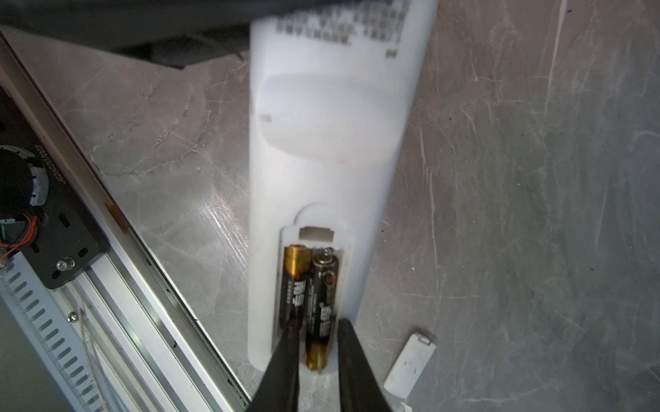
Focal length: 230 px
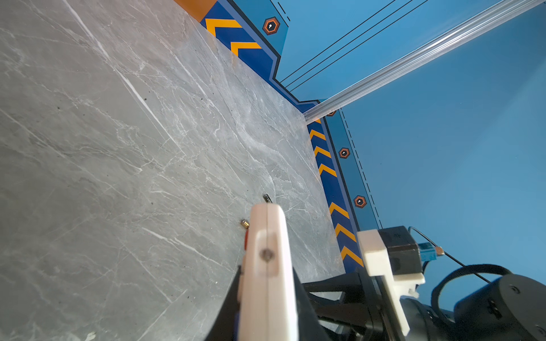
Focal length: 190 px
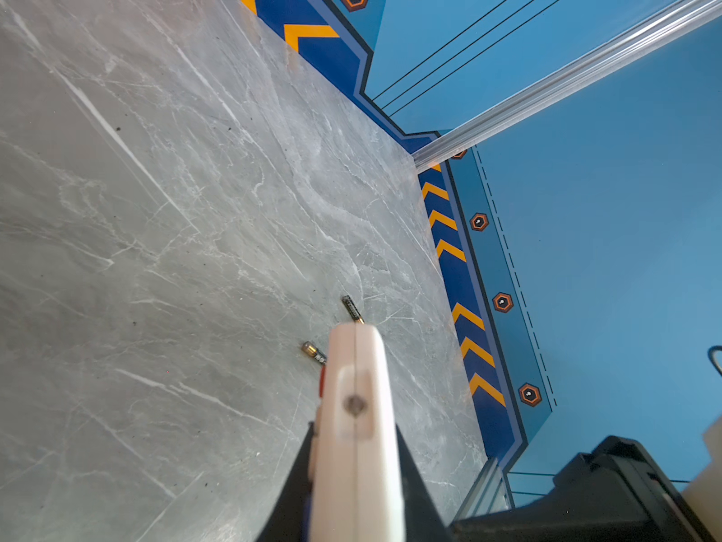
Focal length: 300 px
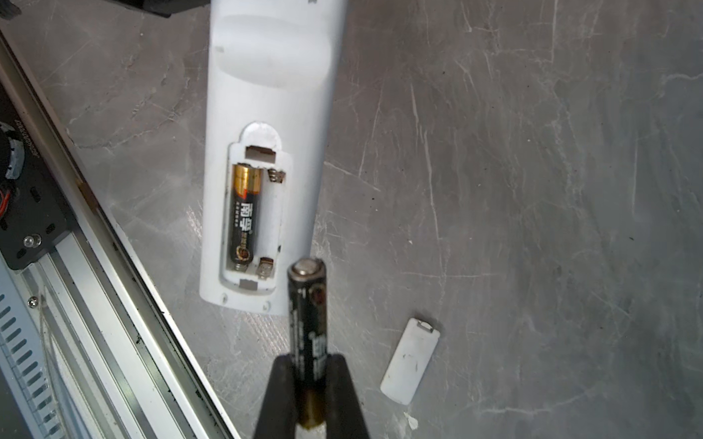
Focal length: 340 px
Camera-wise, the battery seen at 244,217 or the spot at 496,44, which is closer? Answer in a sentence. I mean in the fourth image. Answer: Of the two, the battery seen at 244,217 and the spot at 496,44, the one nearest the camera is the battery seen at 244,217.
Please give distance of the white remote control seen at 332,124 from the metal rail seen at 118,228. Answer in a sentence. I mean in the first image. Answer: Taking depth into account, the white remote control seen at 332,124 and the metal rail seen at 118,228 are 274 millimeters apart.
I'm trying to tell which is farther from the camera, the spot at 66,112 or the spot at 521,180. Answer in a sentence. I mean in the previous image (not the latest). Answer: Ranking the spot at 66,112 and the spot at 521,180 by depth, the farther comes out as the spot at 521,180.
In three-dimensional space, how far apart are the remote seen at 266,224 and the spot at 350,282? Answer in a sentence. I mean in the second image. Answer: The remote seen at 266,224 and the spot at 350,282 sit about 216 millimeters from each other.
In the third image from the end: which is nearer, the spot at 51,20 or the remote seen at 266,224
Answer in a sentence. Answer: The spot at 51,20 and the remote seen at 266,224 differ in depth, and the closer of them is the remote seen at 266,224.
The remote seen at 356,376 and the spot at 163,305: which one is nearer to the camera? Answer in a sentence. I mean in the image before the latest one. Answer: From the camera's viewpoint, the closer of the remote seen at 356,376 and the spot at 163,305 is the remote seen at 356,376.
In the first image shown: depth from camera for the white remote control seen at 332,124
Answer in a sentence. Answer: Looking through the camera, the white remote control seen at 332,124 is about 67 millimeters away.
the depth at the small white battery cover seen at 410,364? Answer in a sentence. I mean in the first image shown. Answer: The small white battery cover seen at 410,364 sits 215 millimeters from the camera.
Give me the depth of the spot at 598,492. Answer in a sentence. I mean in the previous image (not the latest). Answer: The camera sees the spot at 598,492 at a depth of 135 millimeters.
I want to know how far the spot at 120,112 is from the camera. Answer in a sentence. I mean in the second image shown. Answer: Looking through the camera, the spot at 120,112 is about 241 millimeters away.
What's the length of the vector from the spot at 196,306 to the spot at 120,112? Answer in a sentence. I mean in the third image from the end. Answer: The estimated distance from the spot at 120,112 to the spot at 196,306 is 248 millimeters.
